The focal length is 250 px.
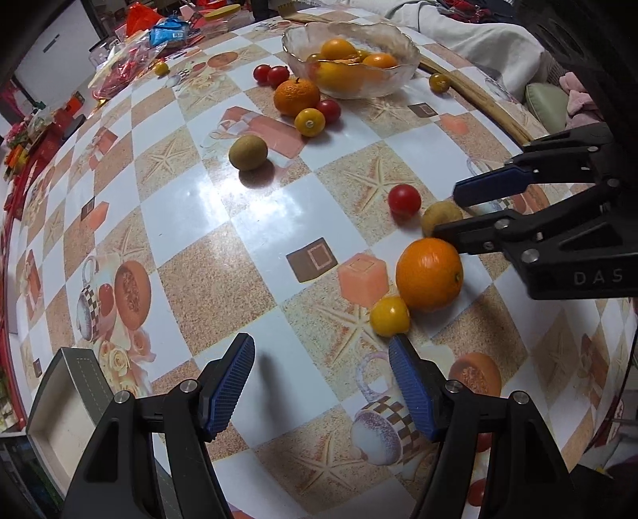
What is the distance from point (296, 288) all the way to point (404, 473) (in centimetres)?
13.9

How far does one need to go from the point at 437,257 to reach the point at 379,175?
81 millimetres

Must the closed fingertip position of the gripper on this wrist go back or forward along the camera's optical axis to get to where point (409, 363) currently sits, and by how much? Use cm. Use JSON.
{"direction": "back", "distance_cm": 4.0}

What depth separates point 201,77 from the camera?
0.661ft

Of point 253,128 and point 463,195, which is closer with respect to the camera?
point 463,195

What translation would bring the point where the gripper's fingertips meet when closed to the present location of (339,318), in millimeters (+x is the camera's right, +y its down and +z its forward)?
(10, -9, 6)

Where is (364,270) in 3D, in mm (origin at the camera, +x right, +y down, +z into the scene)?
(25, -1, 143)

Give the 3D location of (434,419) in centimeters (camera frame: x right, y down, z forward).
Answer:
(3.6, 4.7, 6.2)

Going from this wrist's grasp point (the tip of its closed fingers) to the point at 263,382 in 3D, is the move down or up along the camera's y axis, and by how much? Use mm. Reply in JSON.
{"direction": "down", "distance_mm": 28}

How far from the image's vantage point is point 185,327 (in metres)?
0.135

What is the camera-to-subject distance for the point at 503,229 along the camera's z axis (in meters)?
0.082

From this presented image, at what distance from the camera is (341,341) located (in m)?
0.133

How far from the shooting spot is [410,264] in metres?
0.113

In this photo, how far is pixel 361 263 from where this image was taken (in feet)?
0.472

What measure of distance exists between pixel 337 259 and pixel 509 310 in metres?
0.127

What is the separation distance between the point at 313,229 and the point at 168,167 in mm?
140

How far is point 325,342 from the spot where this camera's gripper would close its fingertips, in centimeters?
0.5

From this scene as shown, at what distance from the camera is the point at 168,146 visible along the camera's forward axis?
0.173 meters

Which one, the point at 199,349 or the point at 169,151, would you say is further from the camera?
the point at 169,151

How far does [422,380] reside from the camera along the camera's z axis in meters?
0.079

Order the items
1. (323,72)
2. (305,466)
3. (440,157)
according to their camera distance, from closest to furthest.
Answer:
1. (305,466)
2. (323,72)
3. (440,157)

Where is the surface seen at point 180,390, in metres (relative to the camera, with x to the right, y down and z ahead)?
(-0.050, 0.042, 0.070)

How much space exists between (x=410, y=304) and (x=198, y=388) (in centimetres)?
10.4

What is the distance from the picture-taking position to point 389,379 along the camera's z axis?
0.127 m

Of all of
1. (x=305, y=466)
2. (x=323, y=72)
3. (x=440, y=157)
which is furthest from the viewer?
(x=440, y=157)
